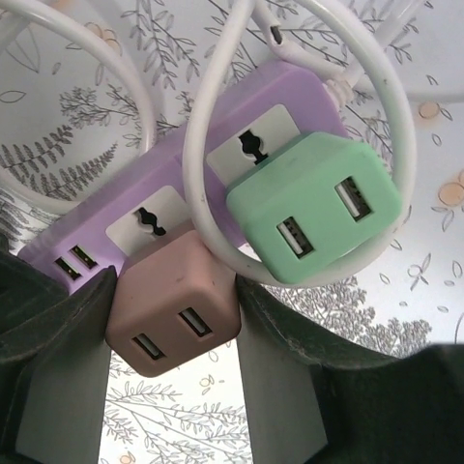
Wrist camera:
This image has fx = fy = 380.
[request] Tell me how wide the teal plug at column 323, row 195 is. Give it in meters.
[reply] About 0.04 meters.
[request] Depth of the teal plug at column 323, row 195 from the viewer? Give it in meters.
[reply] About 0.10 meters.
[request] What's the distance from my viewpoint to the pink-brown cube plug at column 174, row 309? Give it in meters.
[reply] About 0.11 meters.
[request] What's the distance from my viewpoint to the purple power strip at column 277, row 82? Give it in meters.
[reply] About 0.12 meters.
